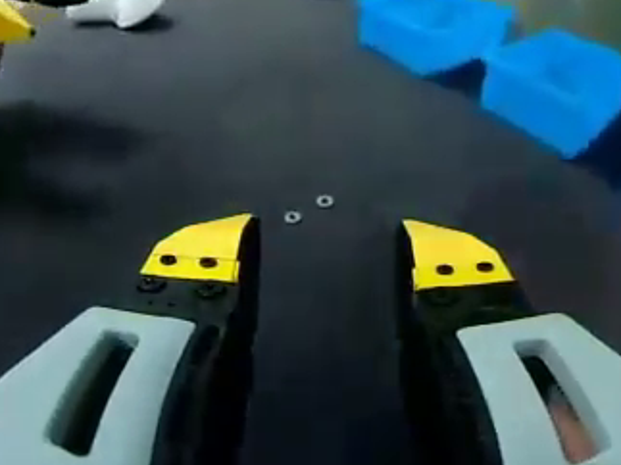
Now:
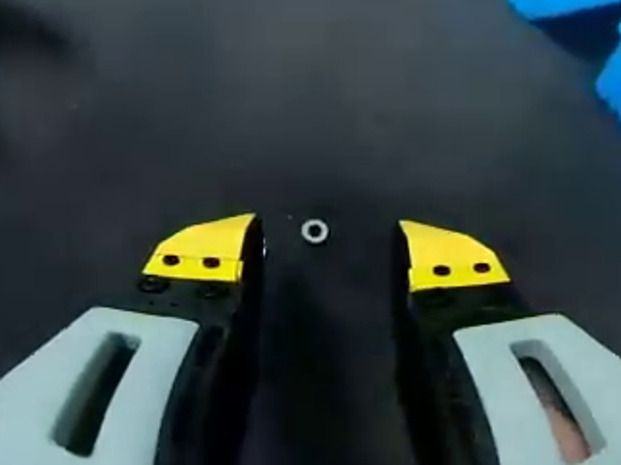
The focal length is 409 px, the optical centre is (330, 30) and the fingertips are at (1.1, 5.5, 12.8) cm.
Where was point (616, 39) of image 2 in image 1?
[484, 67]
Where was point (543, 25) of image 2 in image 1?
[439, 80]
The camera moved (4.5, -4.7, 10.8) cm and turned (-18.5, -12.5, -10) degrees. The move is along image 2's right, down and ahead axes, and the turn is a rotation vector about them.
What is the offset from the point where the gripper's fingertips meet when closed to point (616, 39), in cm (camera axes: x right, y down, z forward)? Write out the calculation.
Match in image 1: (484, 67)
Lens distortion: too large to triangulate
Depth by eye ≈ 26.1 cm
Right of the camera ≈ 22.2 cm
Down from the camera ≈ 0.7 cm
From the fingertips = (right, down, depth) - fingertips = (22.2, 0.7, 26.1) - (1.1, 5.5, 12.8) = (21.1, -4.8, 13.3) cm
Between the fingers? no
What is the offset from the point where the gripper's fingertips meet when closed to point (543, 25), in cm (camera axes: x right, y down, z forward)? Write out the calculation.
Match in image 1: (439, 80)
Lens distortion: too large to triangulate
Depth by eye ≈ 26.1 cm
Right of the camera ≈ 15.0 cm
Down from the camera ≈ -0.3 cm
From the fingertips = (right, down, depth) - fingertips = (15.0, -0.3, 26.1) - (1.1, 5.5, 12.8) = (13.9, -5.8, 13.3) cm
Between the fingers? no
